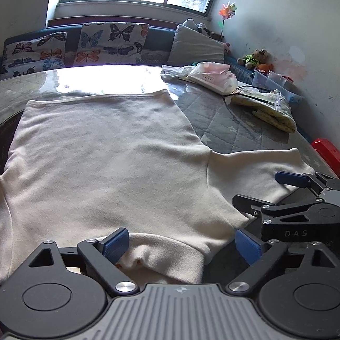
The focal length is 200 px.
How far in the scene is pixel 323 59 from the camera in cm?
104.4

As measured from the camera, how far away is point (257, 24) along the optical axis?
5.064ft

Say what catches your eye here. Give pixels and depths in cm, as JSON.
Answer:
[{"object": "red box", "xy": [331, 157], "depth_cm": 94.9}, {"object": "cream sweater", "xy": [108, 167], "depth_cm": 22.2}, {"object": "quilted table", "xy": [220, 123], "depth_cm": 36.6}]

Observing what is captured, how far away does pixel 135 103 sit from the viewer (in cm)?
33.9

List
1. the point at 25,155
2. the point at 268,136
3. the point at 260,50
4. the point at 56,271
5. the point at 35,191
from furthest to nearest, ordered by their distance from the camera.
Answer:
the point at 260,50, the point at 268,136, the point at 25,155, the point at 35,191, the point at 56,271

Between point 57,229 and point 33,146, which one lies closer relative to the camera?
point 57,229

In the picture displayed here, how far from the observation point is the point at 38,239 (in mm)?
138

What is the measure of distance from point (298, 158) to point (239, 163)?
0.168 metres

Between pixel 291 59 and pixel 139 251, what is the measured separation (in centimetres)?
199.4

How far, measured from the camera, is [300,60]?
1.263m

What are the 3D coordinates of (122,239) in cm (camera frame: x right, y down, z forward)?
(-3.3, 4.6, 12.3)

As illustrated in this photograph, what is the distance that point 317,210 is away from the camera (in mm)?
143

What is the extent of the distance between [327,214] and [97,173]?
0.244 m

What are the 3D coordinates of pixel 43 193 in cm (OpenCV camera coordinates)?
(-13.7, 2.3, 17.5)

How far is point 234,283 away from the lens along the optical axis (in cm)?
6.0

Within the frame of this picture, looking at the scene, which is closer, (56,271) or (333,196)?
(56,271)

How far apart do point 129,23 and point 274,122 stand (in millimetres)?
1646

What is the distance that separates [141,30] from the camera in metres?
1.432
